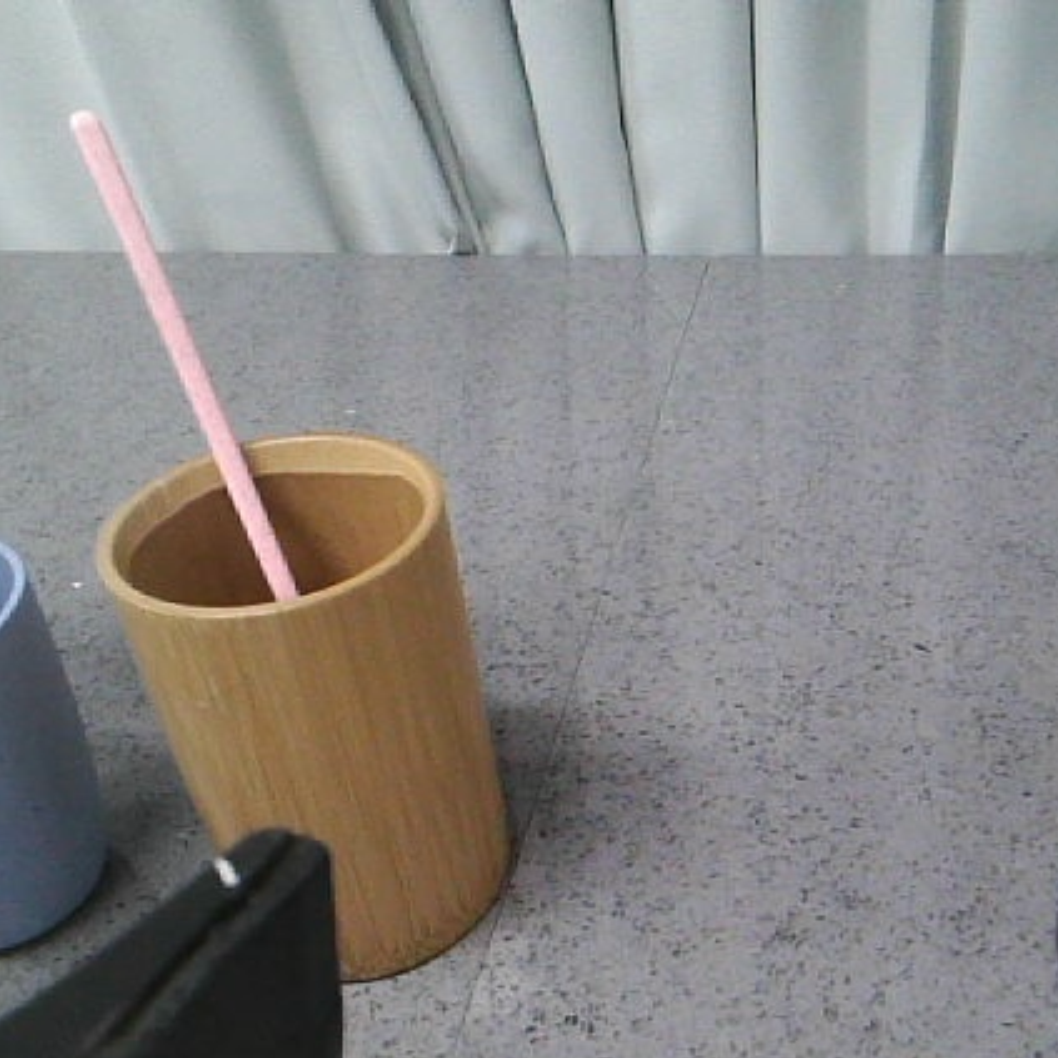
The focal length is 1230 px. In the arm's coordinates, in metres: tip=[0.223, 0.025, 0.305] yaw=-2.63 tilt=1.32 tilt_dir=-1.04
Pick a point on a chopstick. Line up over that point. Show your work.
Chopstick: pixel (181, 351)
Where the gripper would land: below the picture
Offset right in the picture ≈ -0.129 m
Offset up in the picture ≈ 0.212 m
Picture right, in the arm's axes = (cos(yaw), sin(yaw)) = (cos(-2.63), sin(-2.63)) = (-0.872, -0.490)
Picture up, in the arm's axes = (-sin(yaw), cos(yaw)) = (0.490, -0.872)
Move = offset right × picture right + offset up × picture up = -0.129 × (-0.872, -0.490) + 0.212 × (0.490, -0.872) = (0.216, -0.122) m
Goal = tip + move = (0.223, 0.025) + (0.216, -0.122) = (0.439, -0.097) m
Distance to move = √(0.216² + (-0.122)²) = 0.248 m
Lined up already (within 0.02 m)? 0.248 ≥ 0.02, so no
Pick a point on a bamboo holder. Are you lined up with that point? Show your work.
Bamboo holder: pixel (313, 726)
Where the gripper would land: below the picture
Offset right in the picture ≈ -0.096 m
Offset up in the picture ≈ 0.141 m
Picture right, in the arm's axes = (cos(yaw), sin(yaw)) = (cos(-2.63), sin(-2.63)) = (-0.872, -0.490)
Picture up, in the arm's axes = (-sin(yaw), cos(yaw)) = (0.490, -0.872)
Move = offset right × picture right + offset up × picture up = -0.096 × (-0.872, -0.490) + 0.141 × (0.490, -0.872) = (0.153, -0.076) m
Goal = tip + move = (0.223, 0.025) + (0.153, -0.076) = (0.376, -0.051) m
Distance to move = √(0.153² + (-0.076)²) = 0.171 m
Lined up (within 0.02 m)? 0.171 ≥ 0.02, so no
